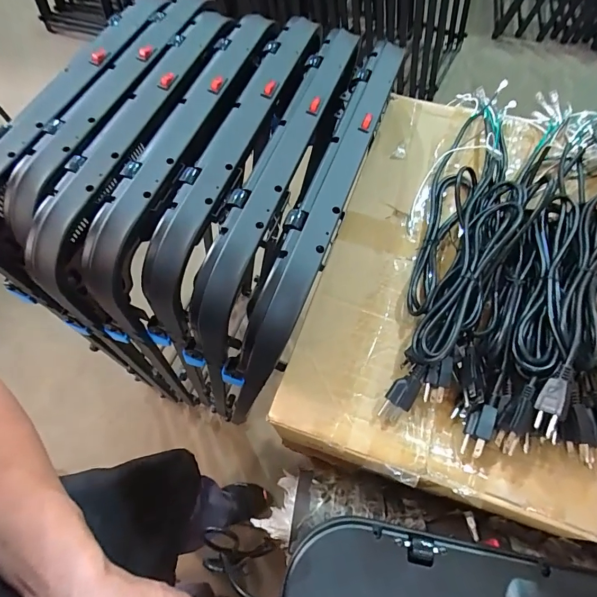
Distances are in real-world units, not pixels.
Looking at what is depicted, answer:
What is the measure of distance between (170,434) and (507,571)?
1.224 m

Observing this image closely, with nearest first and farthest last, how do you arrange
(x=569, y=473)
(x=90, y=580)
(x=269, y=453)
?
(x=90, y=580) → (x=569, y=473) → (x=269, y=453)

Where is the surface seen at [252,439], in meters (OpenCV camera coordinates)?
(-0.155, 0.470, 1.304)

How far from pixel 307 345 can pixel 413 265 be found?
0.579ft

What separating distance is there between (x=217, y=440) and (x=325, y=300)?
1033 millimetres

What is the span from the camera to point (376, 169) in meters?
0.576

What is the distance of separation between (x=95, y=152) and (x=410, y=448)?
483mm

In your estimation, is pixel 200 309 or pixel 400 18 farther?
pixel 400 18

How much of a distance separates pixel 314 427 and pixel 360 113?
1.169 ft

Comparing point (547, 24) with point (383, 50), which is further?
point (547, 24)

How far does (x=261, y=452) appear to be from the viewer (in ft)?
4.195

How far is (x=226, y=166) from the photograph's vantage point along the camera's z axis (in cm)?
43.2

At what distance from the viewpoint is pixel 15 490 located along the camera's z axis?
0.316 m

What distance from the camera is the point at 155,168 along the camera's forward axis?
0.434 meters

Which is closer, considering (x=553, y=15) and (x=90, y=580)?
(x=90, y=580)

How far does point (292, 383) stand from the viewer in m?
0.442

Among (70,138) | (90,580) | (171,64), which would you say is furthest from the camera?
(171,64)

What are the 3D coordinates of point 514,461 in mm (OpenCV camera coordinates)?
(220, 166, 397)

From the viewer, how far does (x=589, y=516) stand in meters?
0.373

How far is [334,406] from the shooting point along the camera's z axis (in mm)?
428

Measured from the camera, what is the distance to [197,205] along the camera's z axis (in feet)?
1.355

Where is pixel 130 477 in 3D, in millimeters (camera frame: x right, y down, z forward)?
(-269, 287, 624)

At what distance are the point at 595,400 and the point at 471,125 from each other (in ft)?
1.346
